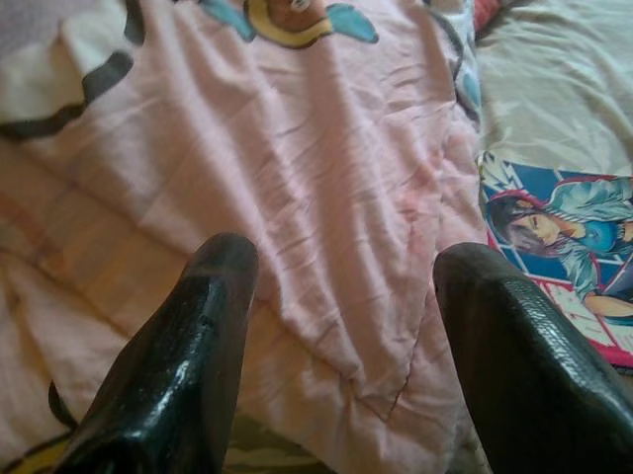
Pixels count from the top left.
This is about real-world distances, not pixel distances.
Length of the straight line joining pixel <536, 231> and pixel <54, 290>?
0.30 m
In terms of distance from the camera, does pixel <332, 301> exceed pixel <536, 231>? Return a boolean.
false
I'm wondering how far pixel <22, 49> is from pixel <410, 375>.
0.26 m
How far does pixel <143, 121> lie from the point of view of this shot?
0.20 m
Depth reading at pixel <22, 49>?
0.20 m
